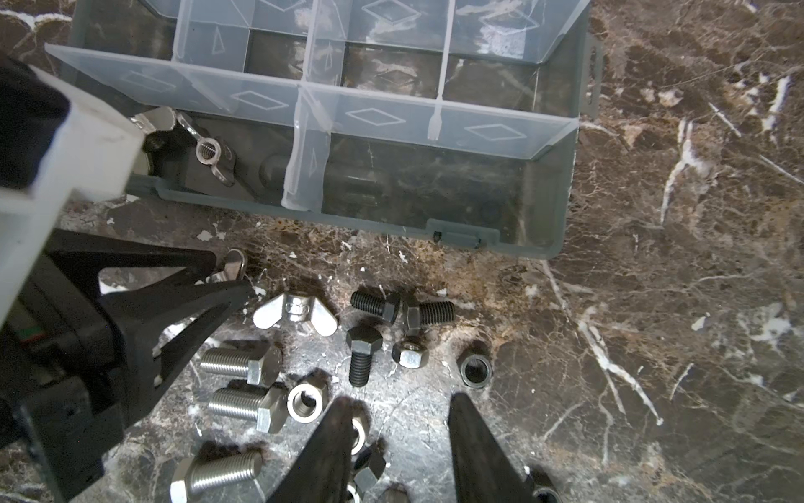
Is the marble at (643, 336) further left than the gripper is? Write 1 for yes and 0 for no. 0
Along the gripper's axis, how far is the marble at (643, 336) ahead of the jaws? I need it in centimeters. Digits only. 8.7
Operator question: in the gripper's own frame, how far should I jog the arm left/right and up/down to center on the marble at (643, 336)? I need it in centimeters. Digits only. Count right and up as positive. [16.5, -4.8]
